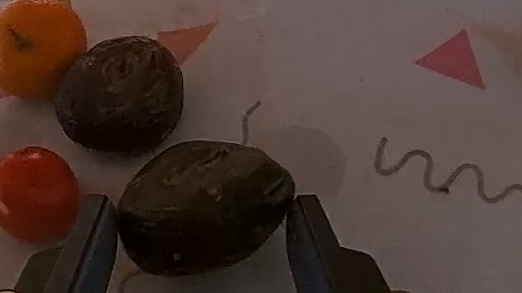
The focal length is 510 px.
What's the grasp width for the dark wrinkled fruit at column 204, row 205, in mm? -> Just about 41mm.
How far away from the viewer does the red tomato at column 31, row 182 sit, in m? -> The depth is 0.142m.
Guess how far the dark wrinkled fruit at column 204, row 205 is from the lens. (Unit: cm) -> It's roughly 11.1cm from the lens.
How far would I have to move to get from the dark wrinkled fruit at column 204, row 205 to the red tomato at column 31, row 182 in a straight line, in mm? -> Close to 60mm.
